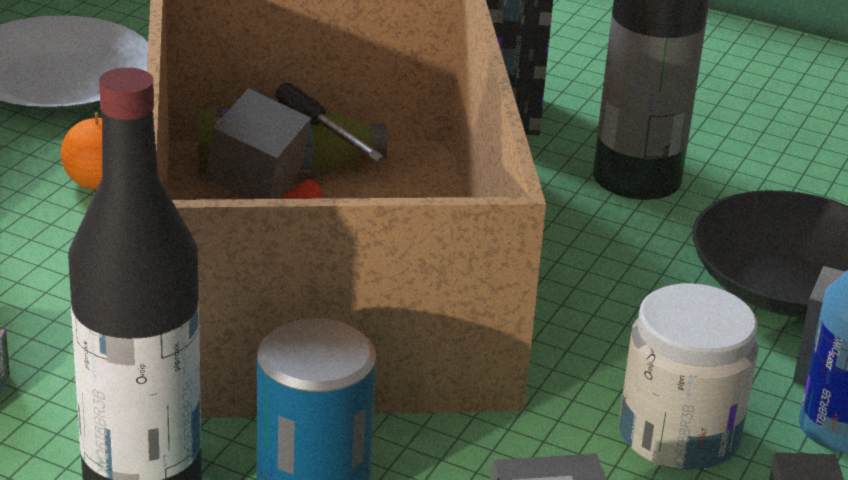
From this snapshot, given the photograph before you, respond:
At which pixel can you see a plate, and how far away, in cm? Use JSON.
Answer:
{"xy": [63, 59], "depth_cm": 166.6}

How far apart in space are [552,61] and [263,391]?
68.2 centimetres

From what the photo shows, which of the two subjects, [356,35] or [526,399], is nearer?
[526,399]

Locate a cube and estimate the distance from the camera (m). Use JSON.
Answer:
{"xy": [257, 147], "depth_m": 1.397}

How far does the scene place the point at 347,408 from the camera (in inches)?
44.29

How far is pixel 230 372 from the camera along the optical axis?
123.1 centimetres

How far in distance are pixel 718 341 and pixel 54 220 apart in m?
0.56

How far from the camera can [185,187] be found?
1493 mm

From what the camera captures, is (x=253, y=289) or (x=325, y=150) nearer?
(x=253, y=289)

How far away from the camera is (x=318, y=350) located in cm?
113.7

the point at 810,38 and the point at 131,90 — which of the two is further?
the point at 810,38

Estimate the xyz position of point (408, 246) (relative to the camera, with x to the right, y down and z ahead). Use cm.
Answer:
(-1.0, 0.4, 119.0)

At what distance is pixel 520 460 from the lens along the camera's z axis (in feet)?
3.64

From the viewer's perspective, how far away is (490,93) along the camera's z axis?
4.439ft

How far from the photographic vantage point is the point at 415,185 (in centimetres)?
151.5

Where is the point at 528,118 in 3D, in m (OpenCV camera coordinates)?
(0.091, -0.106, 1.592)

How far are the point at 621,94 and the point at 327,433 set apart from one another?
1.561ft

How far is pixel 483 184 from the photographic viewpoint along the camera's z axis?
1.39 metres

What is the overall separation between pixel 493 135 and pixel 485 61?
0.07 metres
